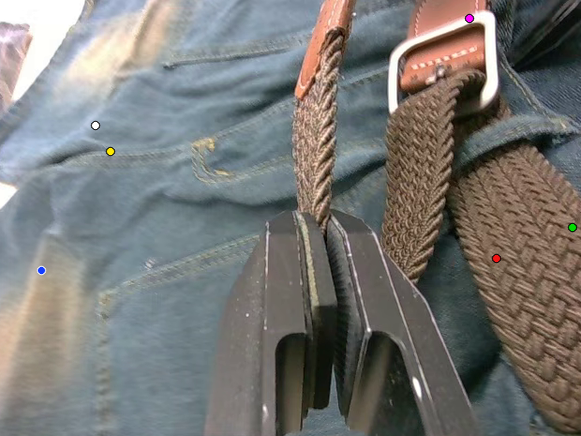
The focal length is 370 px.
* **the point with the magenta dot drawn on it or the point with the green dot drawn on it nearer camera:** point with the green dot drawn on it
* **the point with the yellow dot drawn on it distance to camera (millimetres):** 271
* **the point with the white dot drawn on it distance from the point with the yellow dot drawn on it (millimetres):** 34
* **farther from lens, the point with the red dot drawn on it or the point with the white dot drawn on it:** point with the white dot drawn on it
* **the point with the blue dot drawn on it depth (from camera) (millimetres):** 259
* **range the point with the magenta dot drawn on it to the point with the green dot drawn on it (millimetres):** 99
